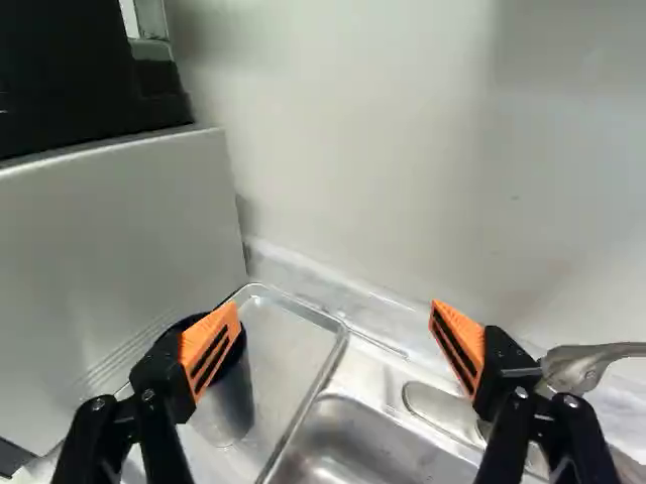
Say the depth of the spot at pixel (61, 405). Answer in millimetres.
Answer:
approx. 259mm
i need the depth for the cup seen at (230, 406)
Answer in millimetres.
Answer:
approx. 256mm
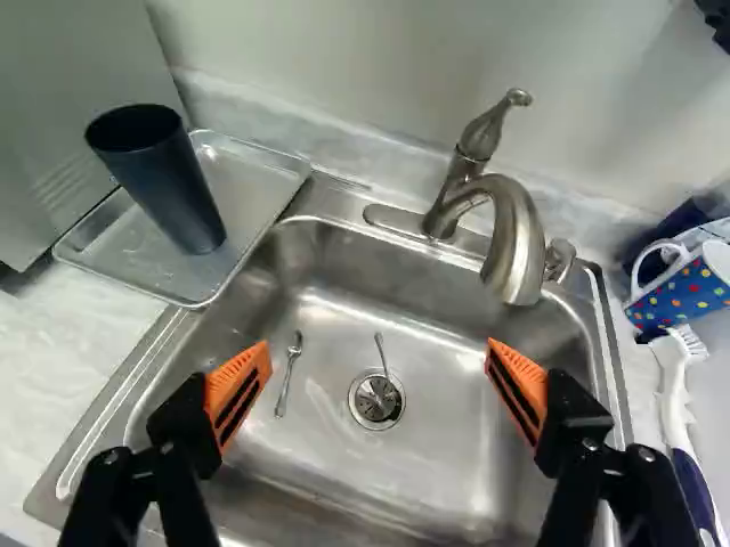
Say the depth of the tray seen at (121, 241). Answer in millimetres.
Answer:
approx. 391mm
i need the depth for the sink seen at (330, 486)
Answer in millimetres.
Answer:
approx. 450mm
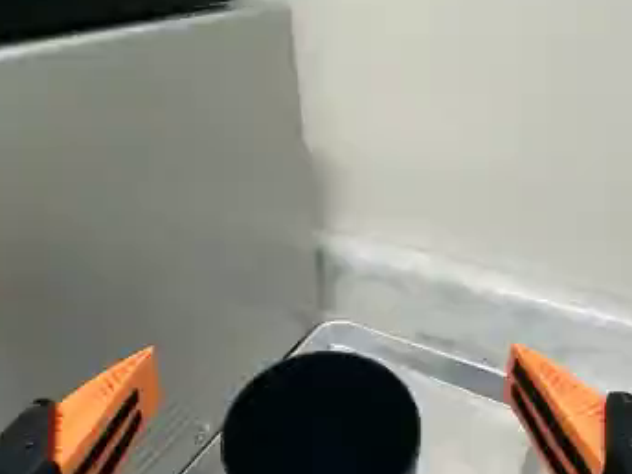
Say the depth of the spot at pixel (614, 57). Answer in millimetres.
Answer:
approx. 292mm
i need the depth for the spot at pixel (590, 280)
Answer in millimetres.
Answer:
approx. 363mm
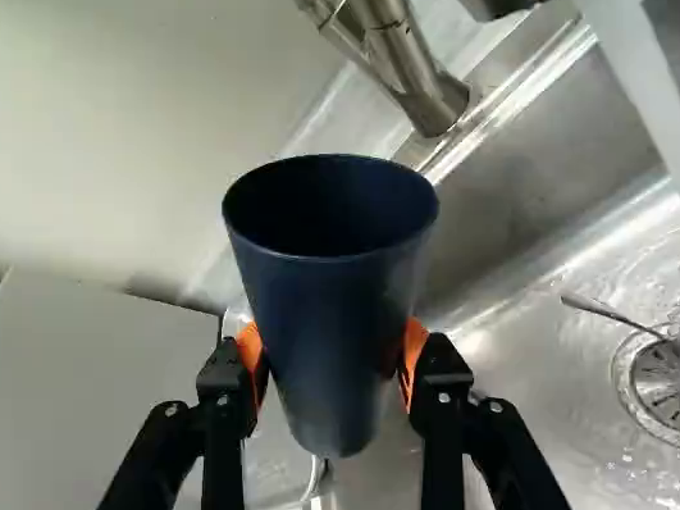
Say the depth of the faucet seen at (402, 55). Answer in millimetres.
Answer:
approx. 231mm
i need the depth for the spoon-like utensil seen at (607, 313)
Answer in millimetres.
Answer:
approx. 344mm
